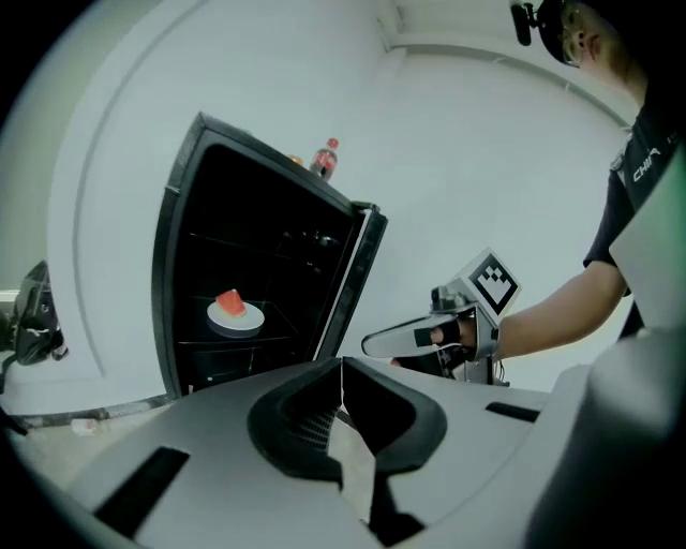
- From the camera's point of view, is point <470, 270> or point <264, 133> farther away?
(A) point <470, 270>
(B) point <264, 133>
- B
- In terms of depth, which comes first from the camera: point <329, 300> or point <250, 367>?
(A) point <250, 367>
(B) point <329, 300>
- B
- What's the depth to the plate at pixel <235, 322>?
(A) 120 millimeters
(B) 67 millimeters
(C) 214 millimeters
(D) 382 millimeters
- D
